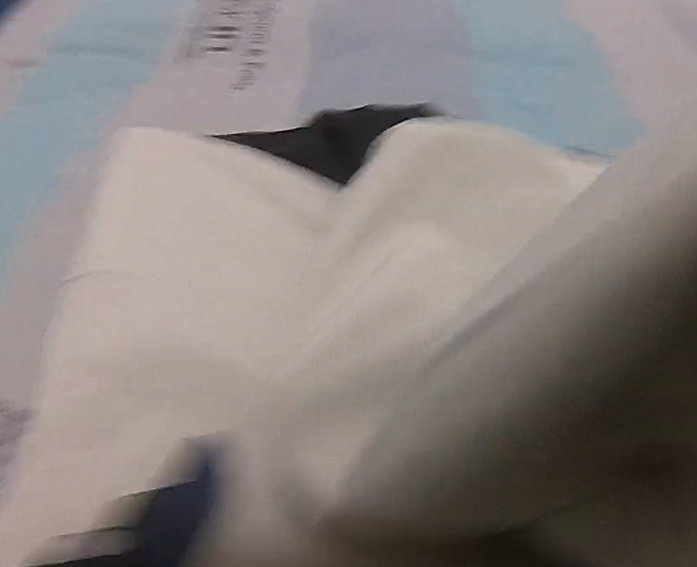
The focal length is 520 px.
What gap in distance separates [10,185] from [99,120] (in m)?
0.099

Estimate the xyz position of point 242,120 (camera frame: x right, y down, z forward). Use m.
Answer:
(-0.084, -0.129, 0.395)

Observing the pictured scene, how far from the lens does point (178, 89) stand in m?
0.434

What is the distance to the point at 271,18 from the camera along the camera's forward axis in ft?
1.646

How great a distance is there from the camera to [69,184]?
1.160 feet

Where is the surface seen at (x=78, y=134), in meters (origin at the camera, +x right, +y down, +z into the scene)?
(-0.234, -0.132, 0.398)

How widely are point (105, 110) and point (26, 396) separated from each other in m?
0.294

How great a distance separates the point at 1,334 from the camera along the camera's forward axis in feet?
0.805

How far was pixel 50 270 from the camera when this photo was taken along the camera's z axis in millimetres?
274

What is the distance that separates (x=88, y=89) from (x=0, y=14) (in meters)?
0.359

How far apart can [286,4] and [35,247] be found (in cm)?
39.1

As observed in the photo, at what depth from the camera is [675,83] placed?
0.450 meters

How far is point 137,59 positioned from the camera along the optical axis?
47.4 cm

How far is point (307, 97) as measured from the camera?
1.236 feet

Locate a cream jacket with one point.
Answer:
[207, 268]
